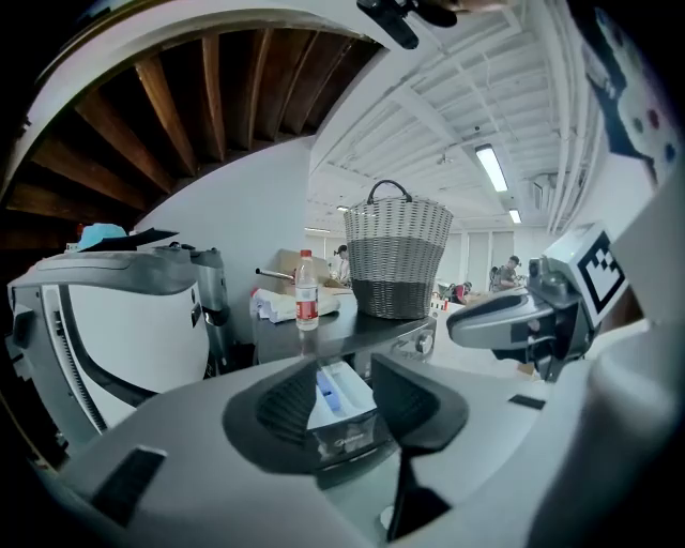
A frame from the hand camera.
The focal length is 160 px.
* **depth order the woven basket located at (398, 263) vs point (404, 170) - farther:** Point (404, 170)
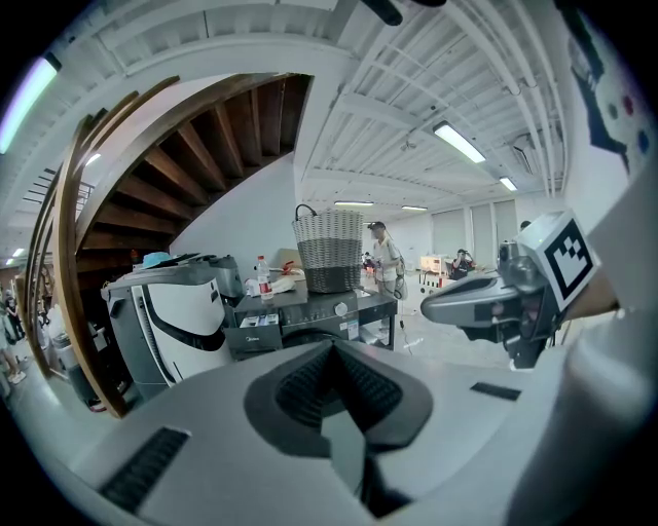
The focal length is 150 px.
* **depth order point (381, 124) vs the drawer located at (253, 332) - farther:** Point (381, 124)
